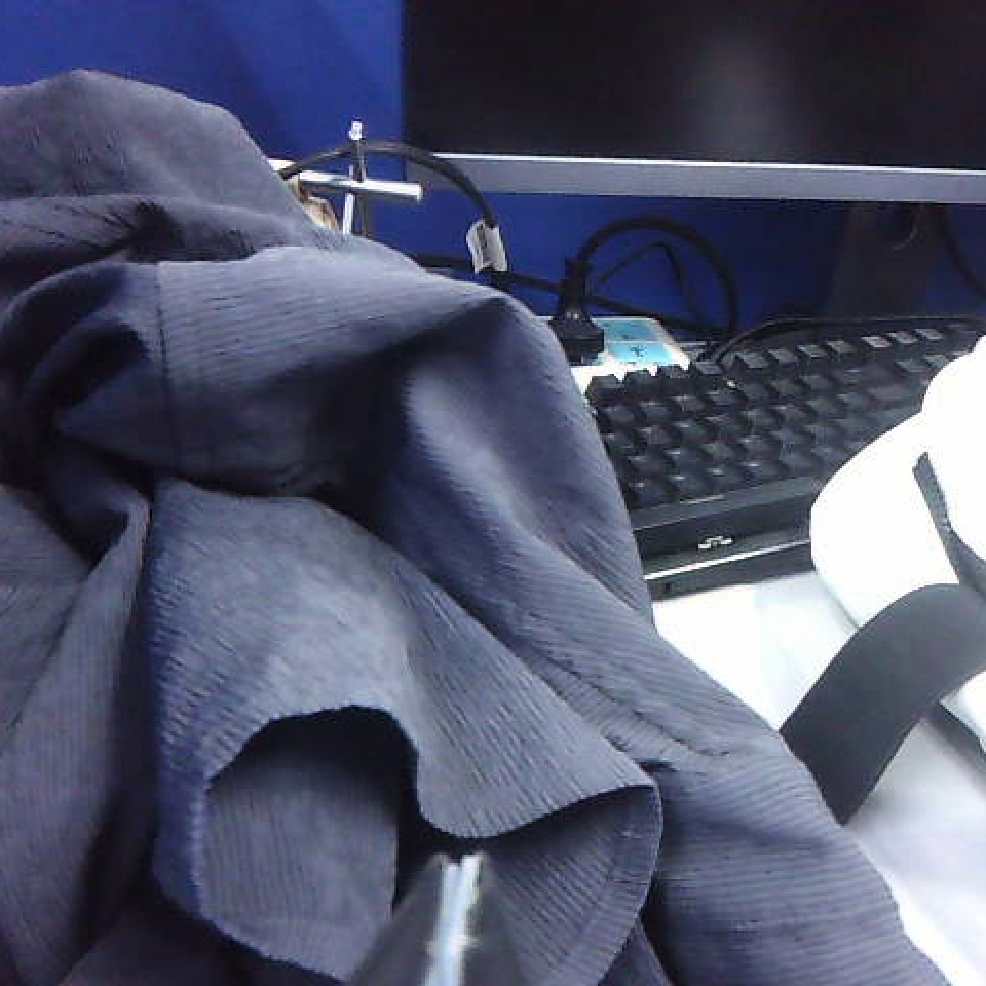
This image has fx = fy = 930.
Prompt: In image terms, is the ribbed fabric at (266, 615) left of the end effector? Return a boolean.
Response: true

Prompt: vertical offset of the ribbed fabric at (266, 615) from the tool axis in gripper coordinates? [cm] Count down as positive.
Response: 2.6

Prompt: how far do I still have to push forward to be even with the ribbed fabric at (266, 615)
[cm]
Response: 7.9

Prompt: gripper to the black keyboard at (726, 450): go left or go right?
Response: right

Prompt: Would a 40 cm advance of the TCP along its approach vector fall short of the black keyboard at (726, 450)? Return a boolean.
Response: false

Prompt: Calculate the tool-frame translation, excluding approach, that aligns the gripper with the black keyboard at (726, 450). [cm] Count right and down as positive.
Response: [8.5, 10.3]

